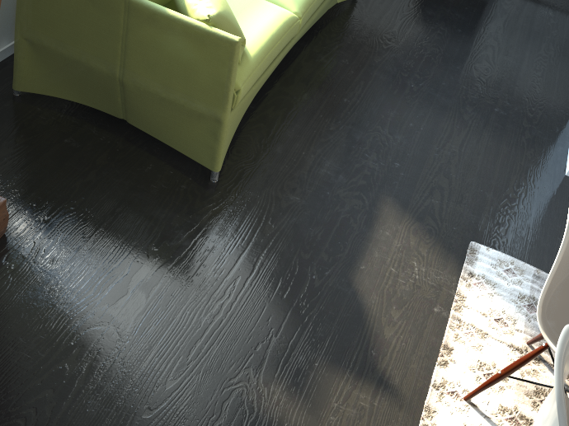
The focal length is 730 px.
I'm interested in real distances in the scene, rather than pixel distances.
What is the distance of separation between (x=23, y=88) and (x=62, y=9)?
17.2 inches

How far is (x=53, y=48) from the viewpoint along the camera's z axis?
106 inches

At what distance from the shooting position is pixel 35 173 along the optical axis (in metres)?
2.61

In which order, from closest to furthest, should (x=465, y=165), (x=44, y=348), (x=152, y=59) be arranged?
1. (x=44, y=348)
2. (x=152, y=59)
3. (x=465, y=165)

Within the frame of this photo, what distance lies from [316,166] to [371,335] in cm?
85

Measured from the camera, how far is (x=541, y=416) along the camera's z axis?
5.32 feet

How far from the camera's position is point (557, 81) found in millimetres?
4059

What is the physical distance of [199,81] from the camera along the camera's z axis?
8.37 ft

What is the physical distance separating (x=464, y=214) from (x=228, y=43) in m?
1.24

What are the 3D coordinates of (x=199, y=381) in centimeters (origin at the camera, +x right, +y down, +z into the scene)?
(-25, 49, 216)

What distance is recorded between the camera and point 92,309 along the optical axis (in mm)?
2254

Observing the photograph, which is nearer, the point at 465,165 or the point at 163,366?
the point at 163,366

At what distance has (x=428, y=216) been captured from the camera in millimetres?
2943

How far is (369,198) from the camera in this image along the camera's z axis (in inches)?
116

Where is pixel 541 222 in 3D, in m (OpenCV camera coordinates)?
(1.09, 0.04, 3.09)

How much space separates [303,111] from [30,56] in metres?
1.17

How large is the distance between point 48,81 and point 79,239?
2.49ft

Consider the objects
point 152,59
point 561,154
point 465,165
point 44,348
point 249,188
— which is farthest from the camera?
point 561,154

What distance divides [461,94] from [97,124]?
186 centimetres

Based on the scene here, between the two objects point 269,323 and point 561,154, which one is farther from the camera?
point 561,154

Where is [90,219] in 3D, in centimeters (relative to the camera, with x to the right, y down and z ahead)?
(-66, 2, 251)

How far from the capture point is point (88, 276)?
92.1 inches

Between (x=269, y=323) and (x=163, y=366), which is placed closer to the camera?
(x=163, y=366)
